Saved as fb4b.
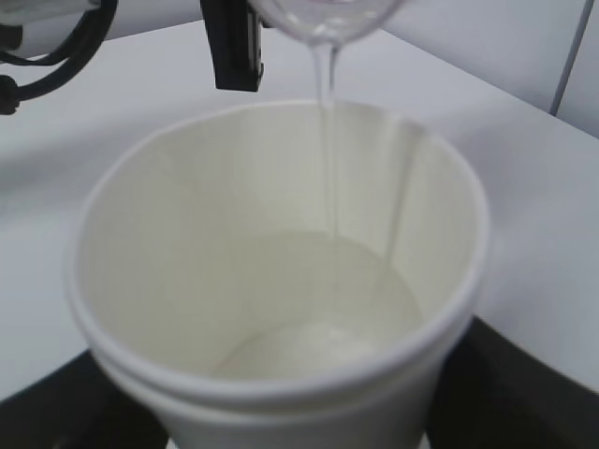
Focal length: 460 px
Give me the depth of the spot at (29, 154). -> 0.419 m
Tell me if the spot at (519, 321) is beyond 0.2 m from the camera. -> Yep
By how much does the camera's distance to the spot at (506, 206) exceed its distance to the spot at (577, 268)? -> 0.046 m
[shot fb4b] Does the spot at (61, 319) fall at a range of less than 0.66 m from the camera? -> Yep
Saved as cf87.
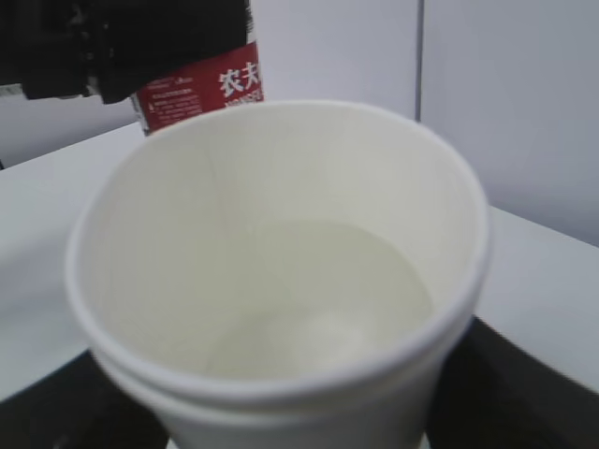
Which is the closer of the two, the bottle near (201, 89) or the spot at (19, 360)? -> The bottle near (201, 89)
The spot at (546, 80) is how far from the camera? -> 0.331 m
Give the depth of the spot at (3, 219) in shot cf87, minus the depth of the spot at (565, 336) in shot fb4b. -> 0.290 m
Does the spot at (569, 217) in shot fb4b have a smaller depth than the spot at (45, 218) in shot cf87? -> Yep
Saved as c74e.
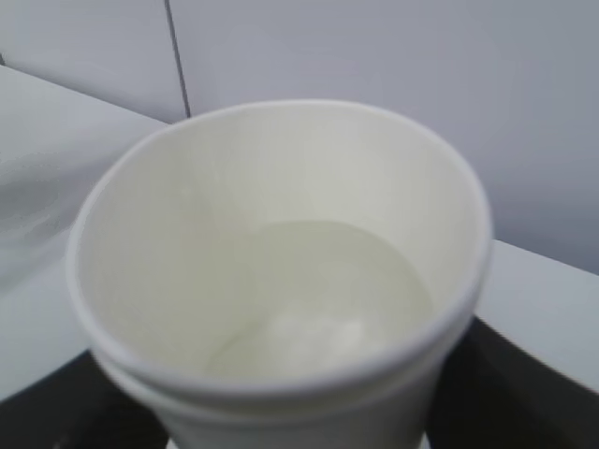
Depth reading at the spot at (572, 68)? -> 0.265 m
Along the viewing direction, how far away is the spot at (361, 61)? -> 0.336 m
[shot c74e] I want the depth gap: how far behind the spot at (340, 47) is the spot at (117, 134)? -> 0.137 m
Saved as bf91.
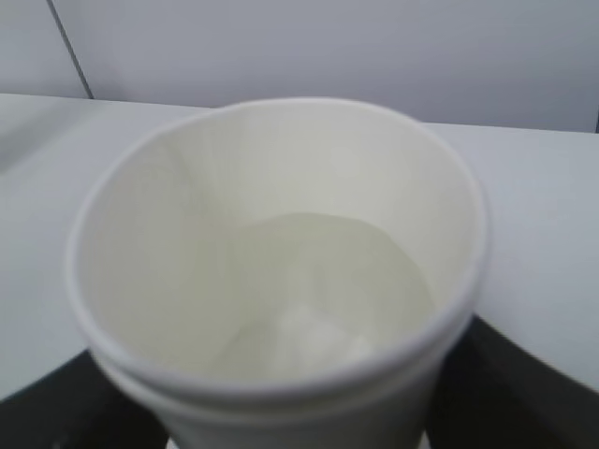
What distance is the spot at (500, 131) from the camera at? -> 0.249 m
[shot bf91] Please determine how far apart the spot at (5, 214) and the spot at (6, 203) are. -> 0.014 m
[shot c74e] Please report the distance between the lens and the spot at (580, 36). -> 0.254 m
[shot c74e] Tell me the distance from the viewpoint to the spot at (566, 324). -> 0.253 m
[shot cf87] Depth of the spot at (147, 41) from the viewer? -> 0.196 m
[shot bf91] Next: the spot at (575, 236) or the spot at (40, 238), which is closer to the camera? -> The spot at (575, 236)
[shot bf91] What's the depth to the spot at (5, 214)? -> 0.278 m
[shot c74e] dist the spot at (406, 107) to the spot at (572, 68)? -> 0.105 m
